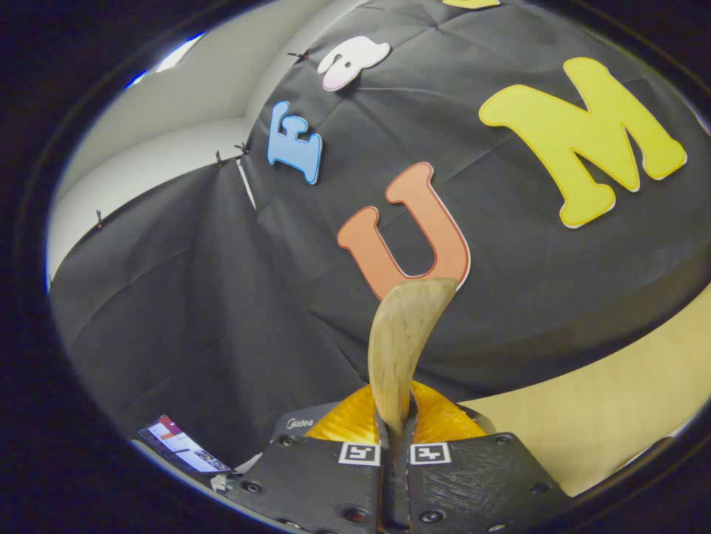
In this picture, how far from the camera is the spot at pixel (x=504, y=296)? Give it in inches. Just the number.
18.2
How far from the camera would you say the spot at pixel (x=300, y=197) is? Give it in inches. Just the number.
30.1
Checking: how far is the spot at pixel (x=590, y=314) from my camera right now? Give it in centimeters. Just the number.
33.0
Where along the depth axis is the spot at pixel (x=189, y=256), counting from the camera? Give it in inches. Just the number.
27.9
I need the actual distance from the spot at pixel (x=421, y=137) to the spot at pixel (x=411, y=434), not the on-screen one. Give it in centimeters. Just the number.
57.4
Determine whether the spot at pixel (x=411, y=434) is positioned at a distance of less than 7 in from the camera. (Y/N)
Y.
